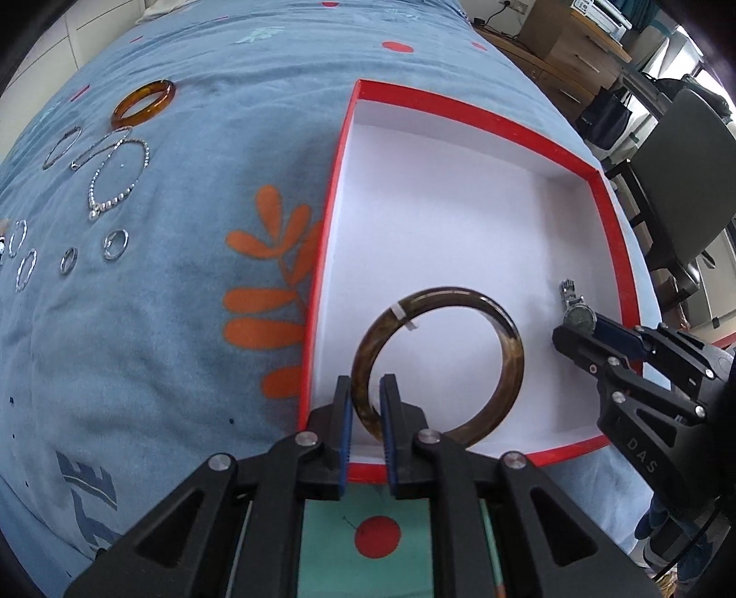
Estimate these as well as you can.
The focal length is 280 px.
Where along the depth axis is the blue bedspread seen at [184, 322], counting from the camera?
around 4.5 inches
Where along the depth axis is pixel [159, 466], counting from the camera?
around 3.7 inches
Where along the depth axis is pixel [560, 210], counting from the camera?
around 6.9 inches
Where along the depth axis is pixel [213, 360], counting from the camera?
around 4.5 inches
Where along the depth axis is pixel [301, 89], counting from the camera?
around 7.2 inches
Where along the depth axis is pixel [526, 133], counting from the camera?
around 5.8 inches
